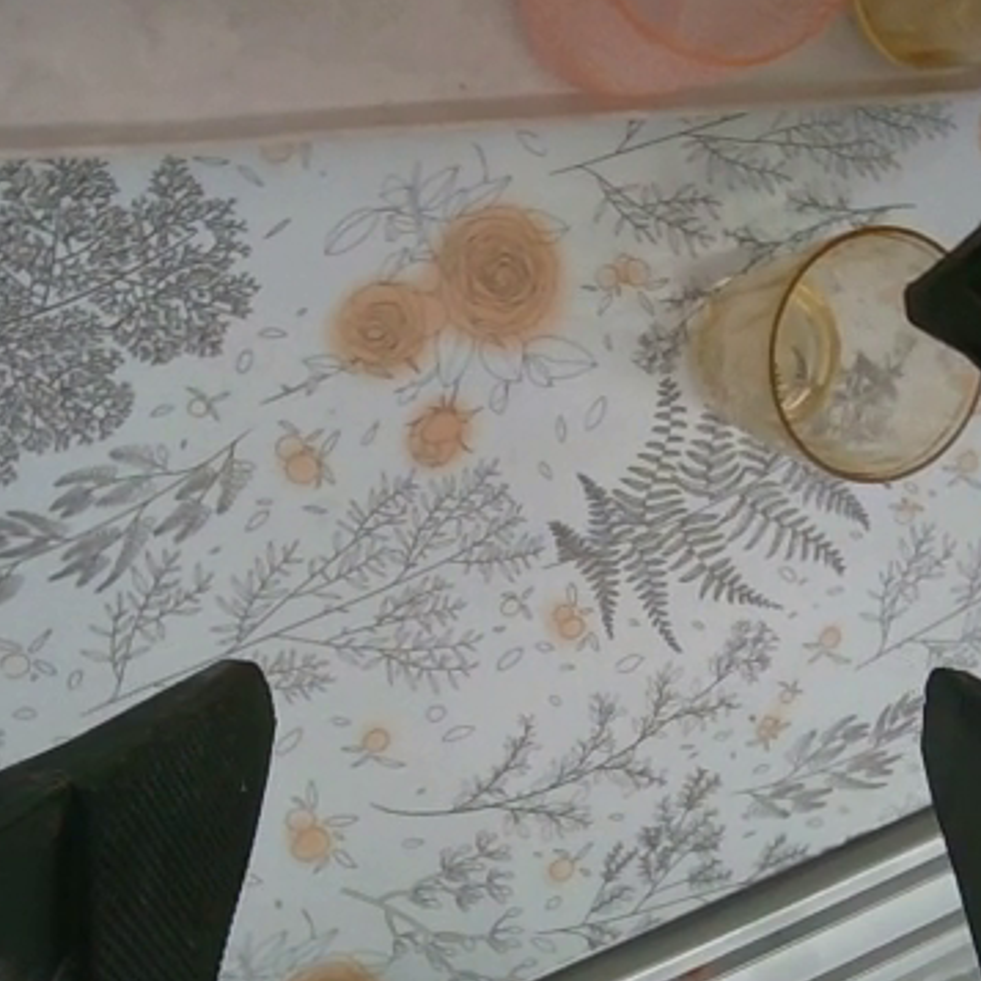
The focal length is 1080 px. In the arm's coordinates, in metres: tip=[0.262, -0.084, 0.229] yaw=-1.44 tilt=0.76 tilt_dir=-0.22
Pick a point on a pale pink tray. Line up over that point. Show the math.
Pale pink tray: at (125, 28)
Going straight down, the gripper lands at: (391, 501)
Gap right in the image ≈ -0.073 m
Gap up in the image ≈ 0.140 m
Image right, in the arm's axes = (cos(yaw), sin(yaw)) = (cos(-1.44), sin(-1.44)) = (0.130, -0.991)
Image up, in the arm's axes = (-sin(yaw), cos(yaw)) = (0.991, 0.130)
Move = gap right × image right + gap up × image up = -0.073 × (0.130, -0.991) + 0.140 × (0.991, 0.130) = (0.129, 0.091) m
Goal = tip + move = (0.262, -0.084) + (0.129, 0.091) = (0.391, 0.007) m
Length of the move = √(0.129² + 0.091²) = 0.158 m
Lined up already (within 0.02 m)? 0.158 ≥ 0.02, so no
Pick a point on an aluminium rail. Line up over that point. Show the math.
Aluminium rail: at (869, 910)
Going straight down, the gripper lands at: (391, 501)
Gap right in the image ≈ 0.197 m
Gap up in the image ≈ -0.183 m
Image right, in the arm's axes = (cos(yaw), sin(yaw)) = (cos(-1.44), sin(-1.44)) = (0.130, -0.991)
Image up, in the arm's axes = (-sin(yaw), cos(yaw)) = (0.991, 0.130)
Move = gap right × image right + gap up × image up = 0.197 × (0.130, -0.991) + (-0.183) × (0.991, 0.130) = (-0.156, -0.219) m
Goal = tip + move = (0.262, -0.084) + (-0.156, -0.219) = (0.106, -0.303) m
Length of the move = √((-0.156)² + (-0.219)²) = 0.269 m
Lined up already (within 0.02 m)? 0.269 ≥ 0.02, so no
